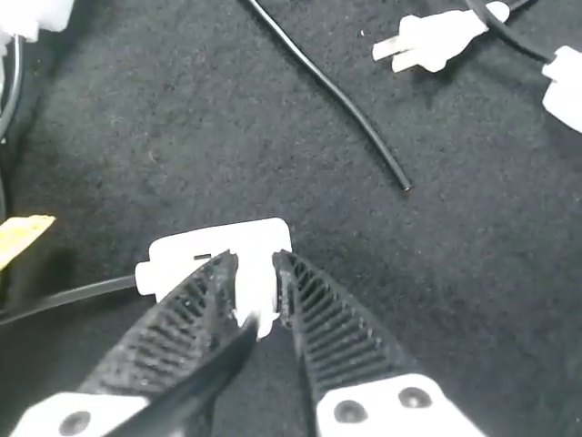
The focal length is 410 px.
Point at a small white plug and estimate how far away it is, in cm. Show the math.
Location: (562, 99)
Edge pixels: (561, 47), (561, 121)
Span in pixels = 121 - 47 = 74 px
Physical span ~ 2.6 cm
Distance from the camera = focal length * physical span / span in pixels = 410 * 2.6 / 74 = 14.4 cm
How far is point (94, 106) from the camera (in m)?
0.152
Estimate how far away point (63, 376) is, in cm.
15.5
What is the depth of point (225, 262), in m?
0.121
